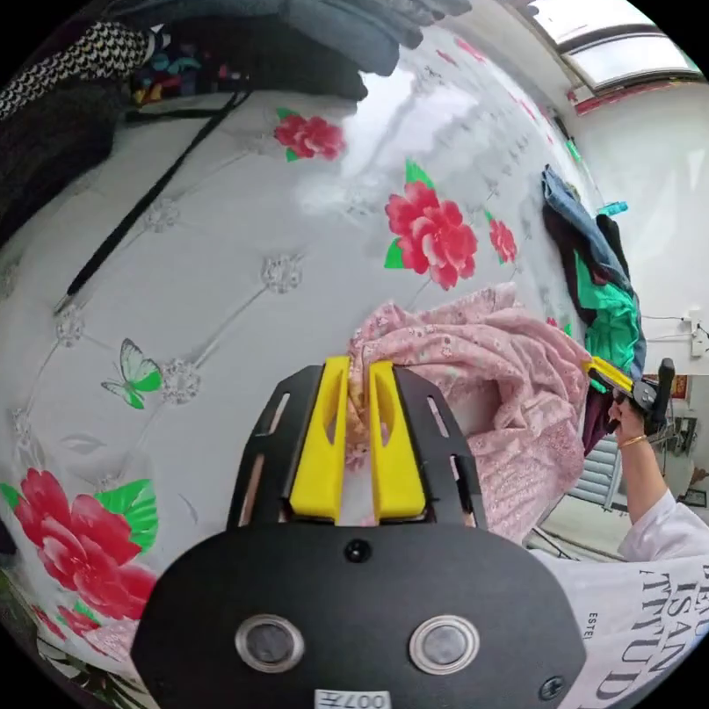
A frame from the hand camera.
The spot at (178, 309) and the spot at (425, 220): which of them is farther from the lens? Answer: spot at (425, 220)
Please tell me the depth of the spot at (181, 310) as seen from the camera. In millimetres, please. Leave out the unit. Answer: 149
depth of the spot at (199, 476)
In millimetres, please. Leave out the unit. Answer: 149
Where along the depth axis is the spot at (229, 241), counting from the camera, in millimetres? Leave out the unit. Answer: 163
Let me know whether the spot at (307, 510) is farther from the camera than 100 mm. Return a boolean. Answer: False
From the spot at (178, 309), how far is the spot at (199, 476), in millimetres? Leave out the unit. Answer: 121
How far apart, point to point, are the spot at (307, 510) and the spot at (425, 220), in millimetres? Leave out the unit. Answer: 281
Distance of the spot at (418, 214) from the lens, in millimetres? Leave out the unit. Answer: 240
